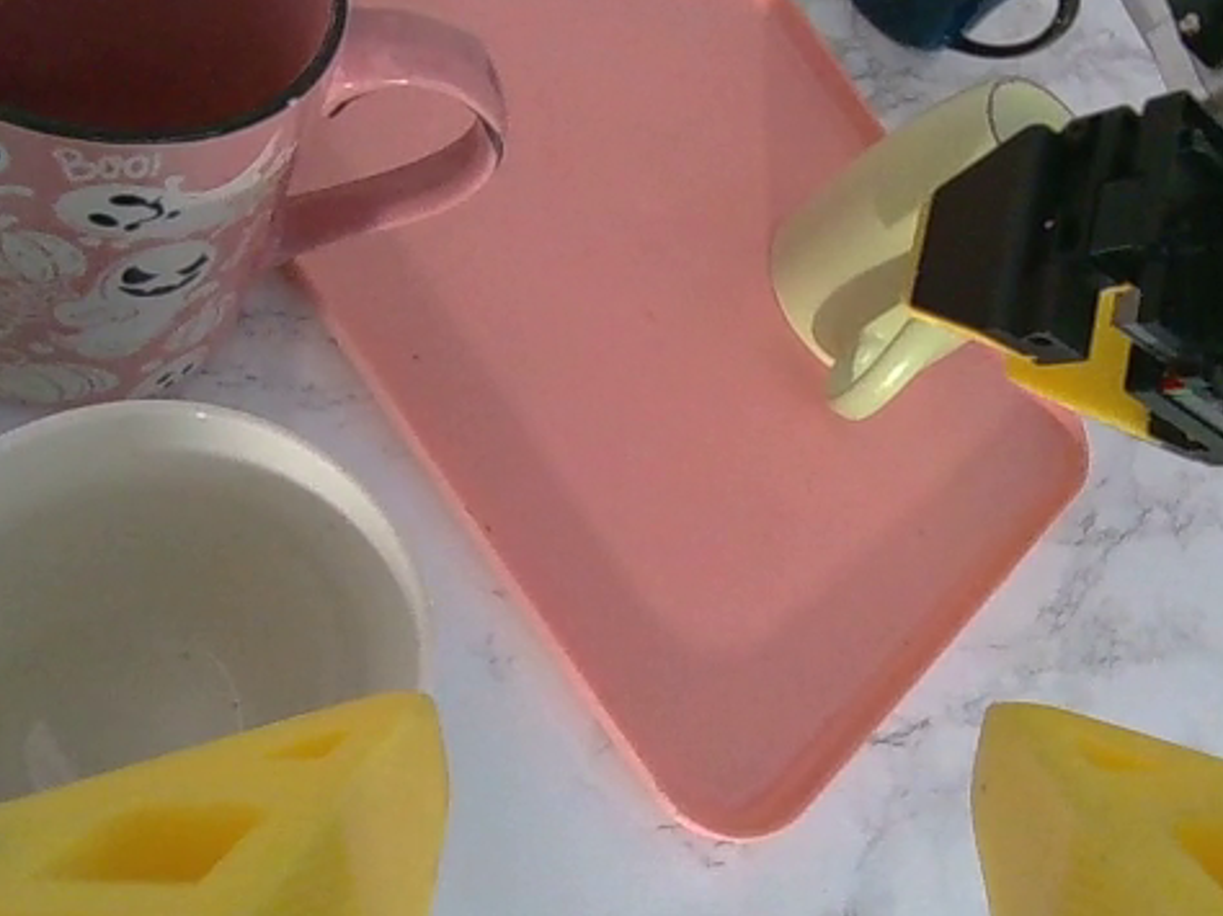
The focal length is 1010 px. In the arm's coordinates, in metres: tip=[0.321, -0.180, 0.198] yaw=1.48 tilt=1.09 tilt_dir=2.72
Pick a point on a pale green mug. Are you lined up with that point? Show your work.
Pale green mug: pixel (875, 248)
Where the gripper would land if it went straight down: (304, 865)
Offset right in the picture ≈ 0.140 m
Offset up in the picture ≈ 0.201 m
Picture right, in the arm's axes = (cos(yaw), sin(yaw)) = (cos(1.48), sin(1.48)) = (0.091, 0.996)
Picture up, in the arm's axes = (-sin(yaw), cos(yaw)) = (-0.996, 0.091)
Move = offset right × picture right + offset up × picture up = 0.140 × (0.091, 0.996) + 0.201 × (-0.996, 0.091) = (-0.187, 0.158) m
Target = tip + move = (0.321, -0.180) + (-0.187, 0.158) = (0.134, -0.022) m
Length of the move = √((-0.187)² + 0.158²) = 0.245 m
Lined up (within 0.02 m)? 0.245 ≥ 0.02, so no
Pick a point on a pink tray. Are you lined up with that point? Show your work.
Pink tray: pixel (656, 468)
Where the gripper would land if it went straight down: (304, 865)
Offset right in the picture ≈ 0.087 m
Offset up in the picture ≈ 0.124 m
Picture right, in the arm's axes = (cos(yaw), sin(yaw)) = (cos(1.48), sin(1.48)) = (0.091, 0.996)
Picture up, in the arm's axes = (-sin(yaw), cos(yaw)) = (-0.996, 0.091)
Move = offset right × picture right + offset up × picture up = 0.087 × (0.091, 0.996) + 0.124 × (-0.996, 0.091) = (-0.116, 0.098) m
Target = tip + move = (0.321, -0.180) + (-0.116, 0.098) = (0.205, -0.082) m
Length of the move = √((-0.116)² + 0.098²) = 0.152 m
Lined up (within 0.02 m)? 0.152 ≥ 0.02, so no
